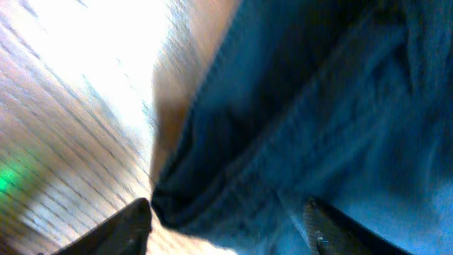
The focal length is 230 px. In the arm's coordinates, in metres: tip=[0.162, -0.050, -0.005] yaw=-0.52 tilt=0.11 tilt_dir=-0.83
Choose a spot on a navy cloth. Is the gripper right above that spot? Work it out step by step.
Navy cloth: pixel (320, 119)
Spot straight below the gripper: (225, 209)
Error right in the picture ≈ 0.035 m
Error up in the picture ≈ 0.038 m
Picture right, in the arm's axes = (cos(yaw), sin(yaw)) = (cos(-0.52), sin(-0.52)) = (0.868, -0.497)
Picture up, in the arm's axes = (-sin(yaw), cos(yaw)) = (0.497, 0.868)
Move = error right × picture right + error up × picture up = 0.035 × (0.868, -0.497) + 0.038 × (0.497, 0.868) = (0.049, 0.016) m
New position = tip + move = (0.162, -0.050) + (0.049, 0.016) = (0.211, -0.034) m
Distance to move = √(0.049² + 0.016²) = 0.052 m
Lined up (within 0.02 m)? 0.052 ≥ 0.02, so no
